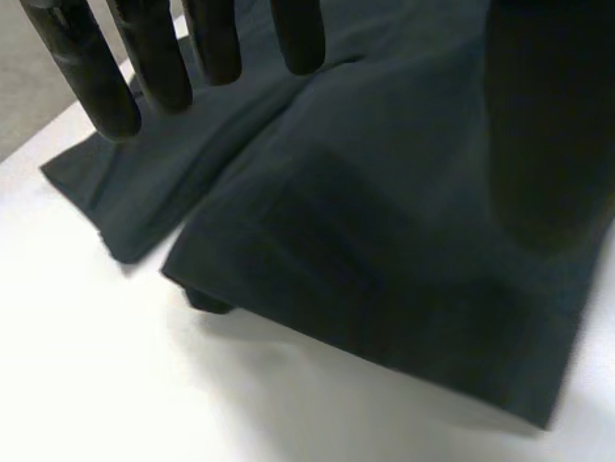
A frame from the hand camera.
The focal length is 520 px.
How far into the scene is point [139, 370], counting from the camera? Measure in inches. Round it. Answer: 16 inches or so.
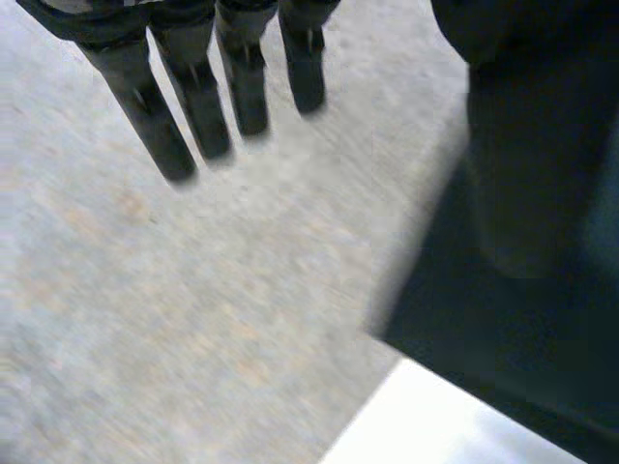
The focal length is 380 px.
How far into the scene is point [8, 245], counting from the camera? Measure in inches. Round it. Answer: 18 inches or so.
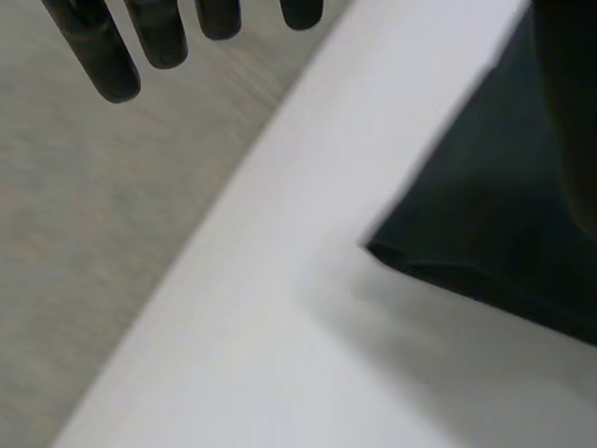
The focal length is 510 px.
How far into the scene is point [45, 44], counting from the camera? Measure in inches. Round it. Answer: 21 inches or so.
